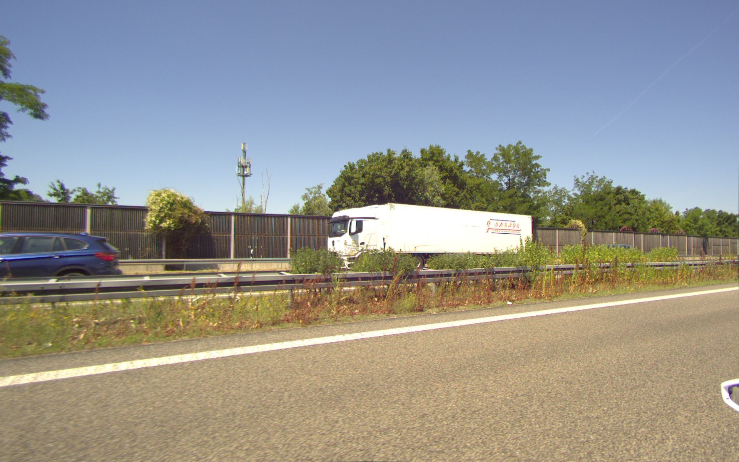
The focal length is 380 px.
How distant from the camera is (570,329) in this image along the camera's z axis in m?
6.31

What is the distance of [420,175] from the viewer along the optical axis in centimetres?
3637

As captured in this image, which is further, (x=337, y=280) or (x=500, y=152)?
(x=500, y=152)

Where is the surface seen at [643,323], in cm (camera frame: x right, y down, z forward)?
(485, 155, 678)

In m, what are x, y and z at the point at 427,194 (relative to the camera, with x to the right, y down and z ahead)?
(5.36, -3.65, 36.67)

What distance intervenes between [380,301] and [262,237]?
68.6ft

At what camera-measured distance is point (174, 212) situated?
76.6 feet

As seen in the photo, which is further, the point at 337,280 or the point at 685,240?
the point at 685,240

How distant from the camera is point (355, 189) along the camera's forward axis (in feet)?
111

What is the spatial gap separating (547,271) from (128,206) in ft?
76.8

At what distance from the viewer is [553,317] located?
726 centimetres

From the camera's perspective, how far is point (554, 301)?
892 centimetres

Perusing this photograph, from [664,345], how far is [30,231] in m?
28.0

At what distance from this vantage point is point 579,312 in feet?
25.6

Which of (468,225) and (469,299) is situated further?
(468,225)

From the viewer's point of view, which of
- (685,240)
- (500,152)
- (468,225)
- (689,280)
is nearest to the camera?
(689,280)

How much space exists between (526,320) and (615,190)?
60632 millimetres

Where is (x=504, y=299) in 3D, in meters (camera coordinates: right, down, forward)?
(3.14, 1.51, 9.01)

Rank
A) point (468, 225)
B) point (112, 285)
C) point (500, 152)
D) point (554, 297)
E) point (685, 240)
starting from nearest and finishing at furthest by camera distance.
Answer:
point (112, 285) < point (554, 297) < point (468, 225) < point (500, 152) < point (685, 240)

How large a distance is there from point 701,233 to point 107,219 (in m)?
85.9

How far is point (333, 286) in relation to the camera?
8.23m

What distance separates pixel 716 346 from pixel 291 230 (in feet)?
84.9

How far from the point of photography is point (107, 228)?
22.6 metres
